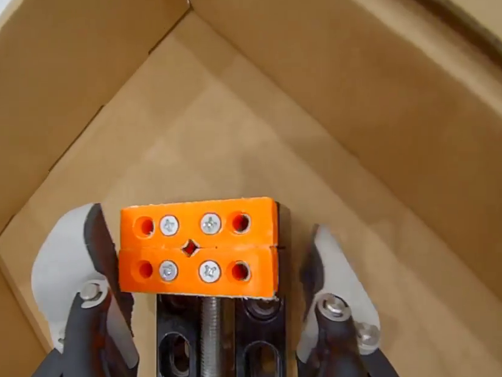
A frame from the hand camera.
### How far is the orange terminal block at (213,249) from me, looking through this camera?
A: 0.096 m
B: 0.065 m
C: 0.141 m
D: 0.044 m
A

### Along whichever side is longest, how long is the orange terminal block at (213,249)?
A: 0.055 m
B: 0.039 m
A

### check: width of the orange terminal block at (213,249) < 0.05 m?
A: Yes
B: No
A

